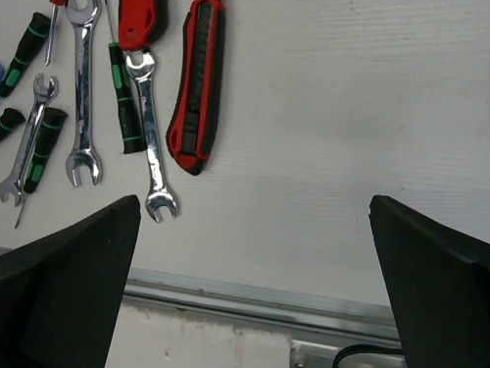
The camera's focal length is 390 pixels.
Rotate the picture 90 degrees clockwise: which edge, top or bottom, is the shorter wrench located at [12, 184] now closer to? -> top
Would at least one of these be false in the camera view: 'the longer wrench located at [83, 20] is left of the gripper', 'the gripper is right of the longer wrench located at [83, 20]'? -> no
